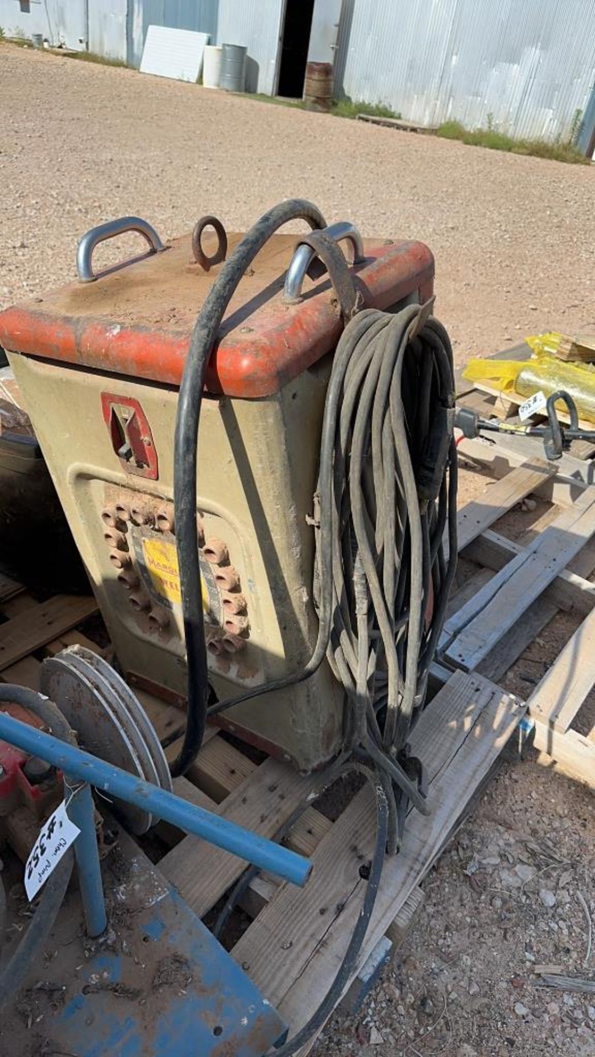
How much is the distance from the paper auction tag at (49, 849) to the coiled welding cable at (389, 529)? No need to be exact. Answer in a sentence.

distance from the paper auction tag at (49, 849) to the coiled welding cable at (389, 529) is roughly 51 cm

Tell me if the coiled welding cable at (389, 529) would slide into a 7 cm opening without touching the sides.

no

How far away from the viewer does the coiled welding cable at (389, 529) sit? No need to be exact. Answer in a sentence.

The coiled welding cable at (389, 529) has a depth from the camera of 109 cm.

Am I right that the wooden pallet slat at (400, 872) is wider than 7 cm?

yes

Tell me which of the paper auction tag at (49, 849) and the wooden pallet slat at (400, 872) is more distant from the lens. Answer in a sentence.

Seen from the camera, of the paper auction tag at (49, 849) and the wooden pallet slat at (400, 872) the further one is the wooden pallet slat.

